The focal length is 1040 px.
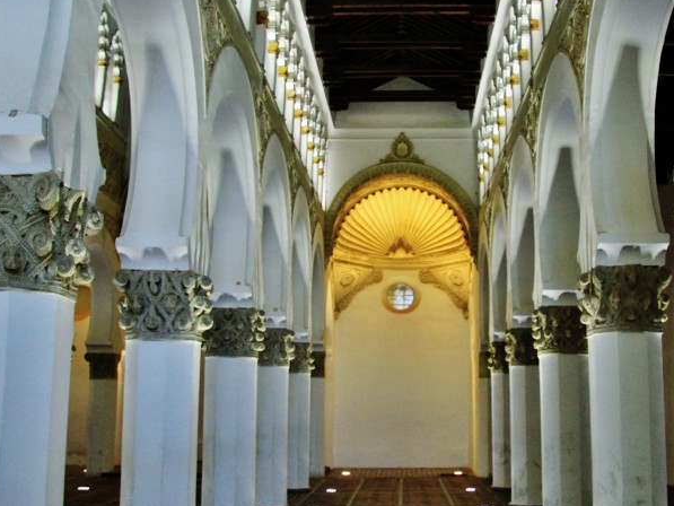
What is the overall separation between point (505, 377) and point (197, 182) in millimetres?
9836

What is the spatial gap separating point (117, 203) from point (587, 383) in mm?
9611

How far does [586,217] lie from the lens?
843 cm

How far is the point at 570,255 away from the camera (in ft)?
36.3

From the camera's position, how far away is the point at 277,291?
14313 mm

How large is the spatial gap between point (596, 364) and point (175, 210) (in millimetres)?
3578

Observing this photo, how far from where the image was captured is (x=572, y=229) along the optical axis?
11.0 meters

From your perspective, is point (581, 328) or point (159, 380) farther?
point (581, 328)

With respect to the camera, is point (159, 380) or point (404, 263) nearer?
point (159, 380)

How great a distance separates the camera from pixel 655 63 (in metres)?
8.01

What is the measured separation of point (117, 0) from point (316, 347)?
1327 cm

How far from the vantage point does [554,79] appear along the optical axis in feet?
33.8

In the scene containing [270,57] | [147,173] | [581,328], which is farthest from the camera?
[270,57]

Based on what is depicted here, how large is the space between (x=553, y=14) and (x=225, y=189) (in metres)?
3.95

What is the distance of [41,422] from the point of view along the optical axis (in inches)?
216

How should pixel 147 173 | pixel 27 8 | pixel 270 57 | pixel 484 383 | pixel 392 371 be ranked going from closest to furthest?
pixel 27 8 < pixel 147 173 < pixel 270 57 < pixel 484 383 < pixel 392 371

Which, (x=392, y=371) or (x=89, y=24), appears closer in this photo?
(x=89, y=24)

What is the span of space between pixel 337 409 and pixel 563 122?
14.5 m

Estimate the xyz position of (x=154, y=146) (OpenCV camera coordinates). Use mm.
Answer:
(-1435, -843, 8315)

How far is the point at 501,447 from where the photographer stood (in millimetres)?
17078

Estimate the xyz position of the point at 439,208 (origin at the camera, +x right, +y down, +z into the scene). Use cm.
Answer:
(233, -101, 2345)

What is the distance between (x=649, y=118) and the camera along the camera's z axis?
26.6ft

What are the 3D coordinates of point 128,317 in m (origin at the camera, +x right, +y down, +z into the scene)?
(-1.65, 0.51, 8.44)
